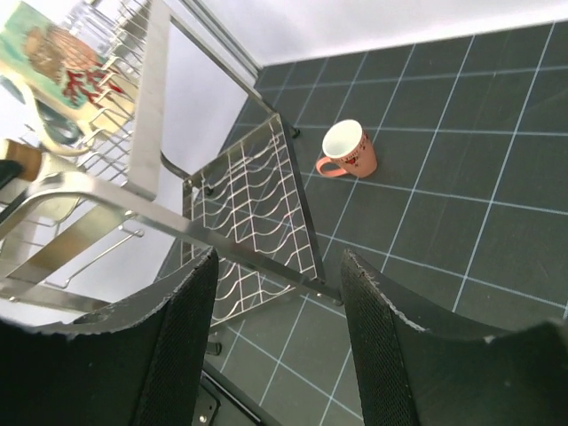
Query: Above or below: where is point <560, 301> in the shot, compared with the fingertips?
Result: below
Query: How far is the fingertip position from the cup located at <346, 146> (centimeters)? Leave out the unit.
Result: 41.4
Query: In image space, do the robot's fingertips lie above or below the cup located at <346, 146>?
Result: below
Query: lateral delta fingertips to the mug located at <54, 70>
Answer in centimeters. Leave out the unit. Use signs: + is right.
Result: -24.2
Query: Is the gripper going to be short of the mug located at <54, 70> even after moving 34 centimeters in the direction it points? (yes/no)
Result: no
